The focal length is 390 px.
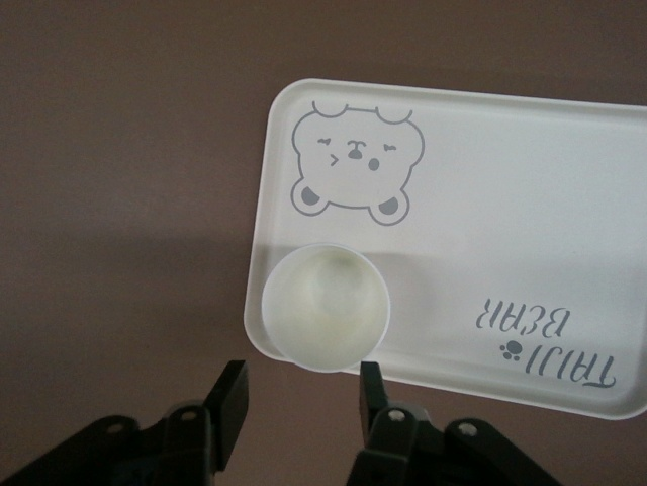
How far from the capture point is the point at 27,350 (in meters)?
0.360

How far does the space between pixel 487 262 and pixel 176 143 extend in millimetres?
272

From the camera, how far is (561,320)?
29.1cm

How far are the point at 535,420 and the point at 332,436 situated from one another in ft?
0.521

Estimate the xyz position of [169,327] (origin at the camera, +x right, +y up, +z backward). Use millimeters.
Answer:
(-137, -70, -339)

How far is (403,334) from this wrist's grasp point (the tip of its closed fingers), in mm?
159

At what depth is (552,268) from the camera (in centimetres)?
29.1

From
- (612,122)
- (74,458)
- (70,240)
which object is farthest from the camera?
(70,240)

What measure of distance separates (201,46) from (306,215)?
168 mm

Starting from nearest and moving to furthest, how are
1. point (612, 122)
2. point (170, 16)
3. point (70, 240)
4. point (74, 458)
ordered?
point (74, 458), point (612, 122), point (170, 16), point (70, 240)

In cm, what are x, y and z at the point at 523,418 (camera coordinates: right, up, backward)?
(15.1, -13.2, -29.9)

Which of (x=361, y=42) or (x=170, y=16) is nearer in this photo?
(x=361, y=42)

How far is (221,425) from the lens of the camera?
0.410 ft

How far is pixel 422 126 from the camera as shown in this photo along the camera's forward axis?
30.0 cm

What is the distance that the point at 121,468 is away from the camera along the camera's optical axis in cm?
10.3

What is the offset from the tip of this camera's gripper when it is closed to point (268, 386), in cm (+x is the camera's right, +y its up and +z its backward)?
(-3.8, -5.4, -16.3)

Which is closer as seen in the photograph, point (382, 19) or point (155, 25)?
point (382, 19)

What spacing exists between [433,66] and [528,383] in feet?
0.828

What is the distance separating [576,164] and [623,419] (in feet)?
0.630

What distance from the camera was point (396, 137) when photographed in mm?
303

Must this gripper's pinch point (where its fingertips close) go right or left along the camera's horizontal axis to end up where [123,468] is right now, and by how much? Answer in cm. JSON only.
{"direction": "left", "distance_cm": 4.4}

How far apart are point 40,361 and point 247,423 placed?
20.3cm

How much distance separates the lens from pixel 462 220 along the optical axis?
0.298 metres

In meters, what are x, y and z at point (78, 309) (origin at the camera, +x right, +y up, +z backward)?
(-0.224, -0.056, -0.351)

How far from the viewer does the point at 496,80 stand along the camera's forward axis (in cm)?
29.4

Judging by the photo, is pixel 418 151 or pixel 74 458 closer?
pixel 74 458

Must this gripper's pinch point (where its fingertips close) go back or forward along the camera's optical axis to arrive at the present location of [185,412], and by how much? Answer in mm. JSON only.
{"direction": "back", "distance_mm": 47}
